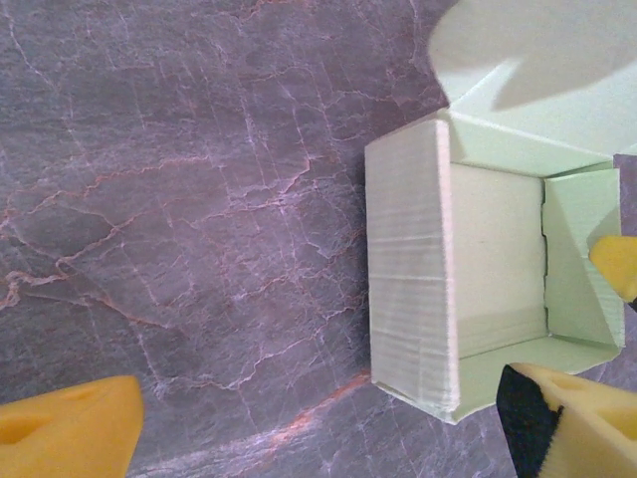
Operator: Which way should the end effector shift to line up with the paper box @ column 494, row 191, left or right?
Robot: right
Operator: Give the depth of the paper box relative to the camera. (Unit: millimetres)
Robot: 214 millimetres
